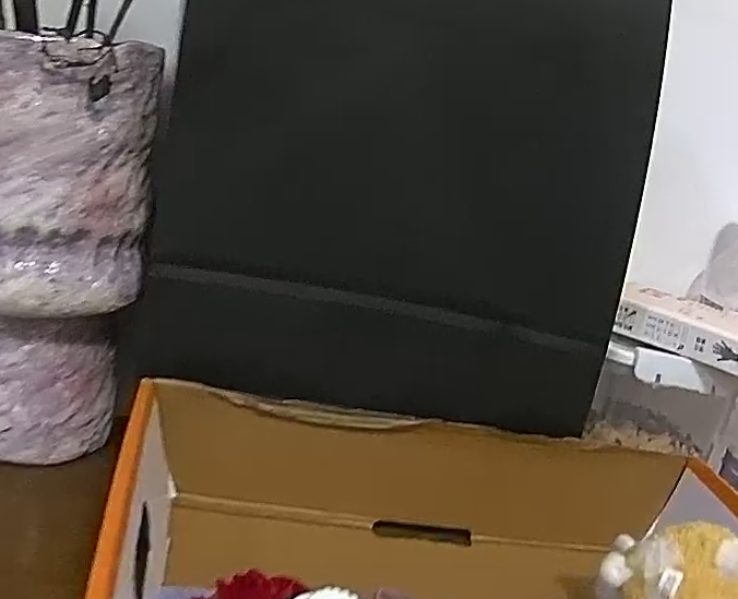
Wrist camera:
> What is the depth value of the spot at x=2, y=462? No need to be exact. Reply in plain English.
It's 0.42 m away.
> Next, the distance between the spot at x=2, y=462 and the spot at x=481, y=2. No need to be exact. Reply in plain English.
Roughly 0.36 m.
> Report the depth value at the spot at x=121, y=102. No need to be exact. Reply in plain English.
Estimated at 0.39 m.
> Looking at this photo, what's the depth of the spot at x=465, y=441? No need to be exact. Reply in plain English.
The depth is 0.44 m.
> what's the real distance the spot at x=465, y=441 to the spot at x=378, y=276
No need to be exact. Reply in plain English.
0.10 m
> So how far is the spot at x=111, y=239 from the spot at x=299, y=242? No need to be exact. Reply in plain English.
That's roughly 0.10 m.
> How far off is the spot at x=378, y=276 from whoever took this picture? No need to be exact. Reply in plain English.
0.43 m.
